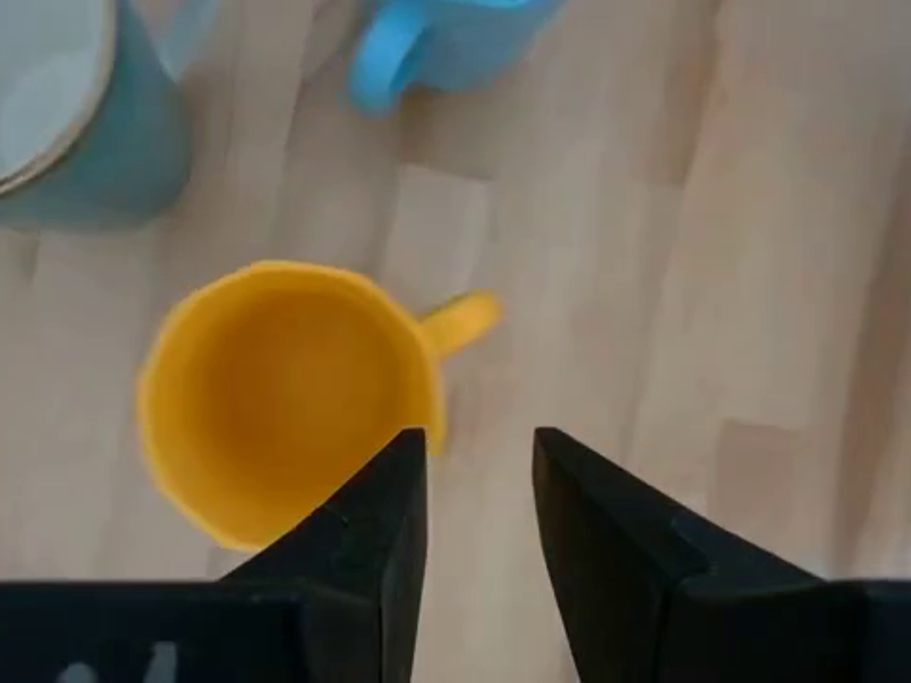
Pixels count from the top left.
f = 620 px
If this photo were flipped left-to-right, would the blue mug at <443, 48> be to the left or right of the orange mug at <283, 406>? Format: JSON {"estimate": "left"}
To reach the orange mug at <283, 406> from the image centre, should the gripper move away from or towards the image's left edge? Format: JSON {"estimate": "towards"}
